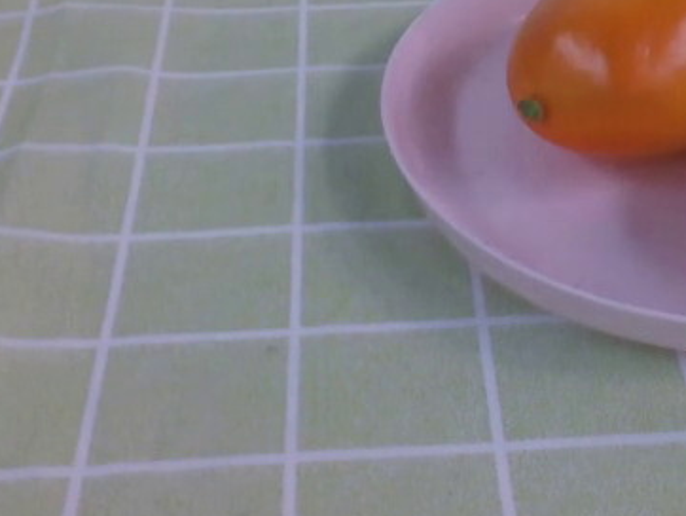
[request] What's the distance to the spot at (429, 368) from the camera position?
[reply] 28.0 cm
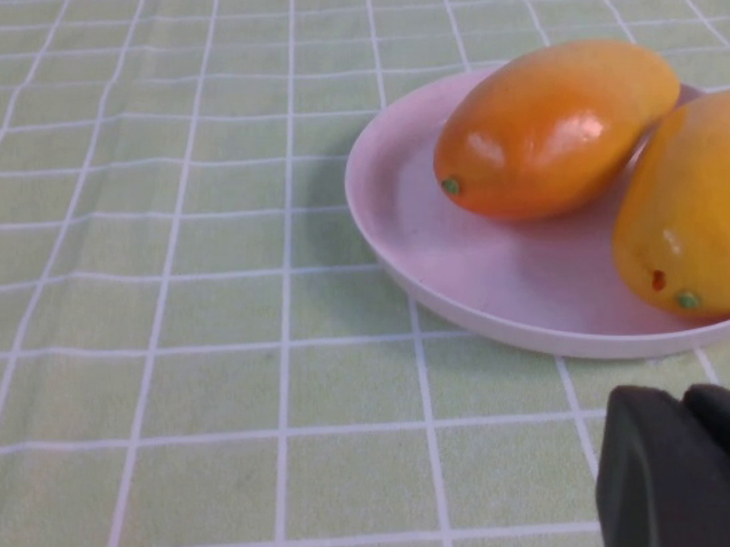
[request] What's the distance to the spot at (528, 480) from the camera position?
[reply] 24.5 cm
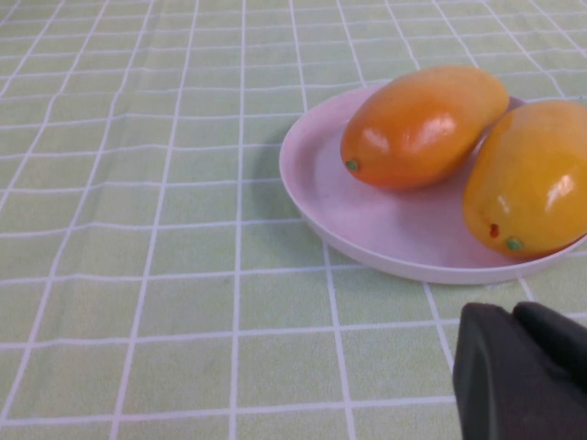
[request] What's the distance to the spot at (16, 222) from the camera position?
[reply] 32.7 cm
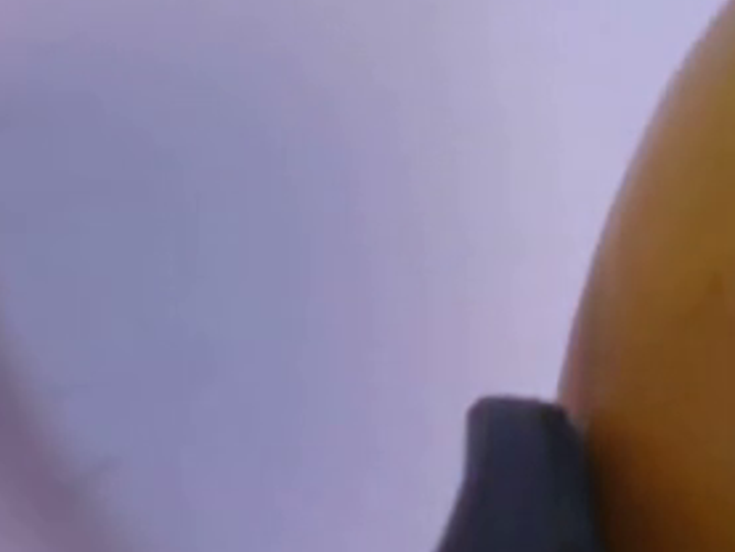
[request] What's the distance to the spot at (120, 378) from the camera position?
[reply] 21.5 cm
